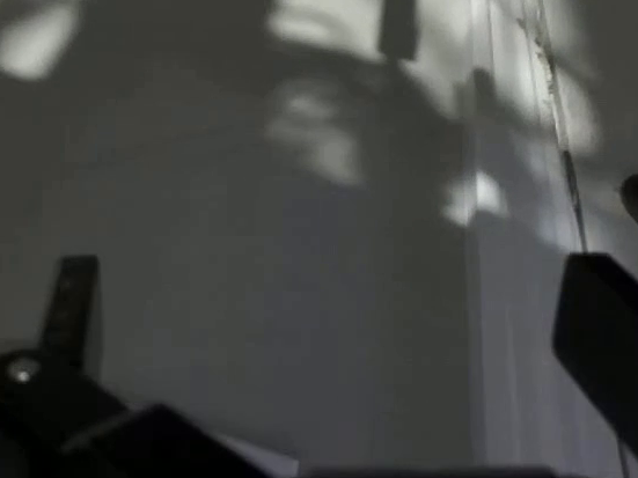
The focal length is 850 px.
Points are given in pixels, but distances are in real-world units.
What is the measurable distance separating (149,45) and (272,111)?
0.09 meters

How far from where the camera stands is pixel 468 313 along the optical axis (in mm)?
421

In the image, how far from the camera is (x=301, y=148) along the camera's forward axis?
0.48 meters

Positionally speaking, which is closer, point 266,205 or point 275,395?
point 275,395

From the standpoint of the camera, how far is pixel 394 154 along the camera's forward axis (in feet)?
1.65

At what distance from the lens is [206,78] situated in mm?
496

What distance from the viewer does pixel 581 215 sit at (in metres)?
0.51

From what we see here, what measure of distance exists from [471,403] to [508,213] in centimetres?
14.6

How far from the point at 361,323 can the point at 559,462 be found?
96mm

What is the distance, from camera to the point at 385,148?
0.50 m

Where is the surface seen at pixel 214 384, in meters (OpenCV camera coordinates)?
(-0.042, 0.058, 0.338)

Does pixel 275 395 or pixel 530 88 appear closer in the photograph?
pixel 275 395

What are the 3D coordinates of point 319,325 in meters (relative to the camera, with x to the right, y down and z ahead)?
(-0.001, 0.038, 0.382)

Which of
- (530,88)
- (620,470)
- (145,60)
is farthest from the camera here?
(530,88)

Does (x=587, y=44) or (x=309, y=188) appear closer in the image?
(x=309, y=188)

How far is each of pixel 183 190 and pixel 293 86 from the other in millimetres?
133

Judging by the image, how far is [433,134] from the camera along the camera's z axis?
1.738 ft

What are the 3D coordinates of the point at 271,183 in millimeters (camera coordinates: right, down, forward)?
(-25, -29, 445)

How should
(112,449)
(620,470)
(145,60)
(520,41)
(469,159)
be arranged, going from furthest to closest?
1. (520,41)
2. (469,159)
3. (145,60)
4. (620,470)
5. (112,449)

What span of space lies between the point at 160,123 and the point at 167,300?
0.417 feet

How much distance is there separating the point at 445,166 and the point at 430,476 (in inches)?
16.38

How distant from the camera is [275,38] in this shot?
0.55 meters

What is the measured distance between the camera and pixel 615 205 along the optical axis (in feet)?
1.75
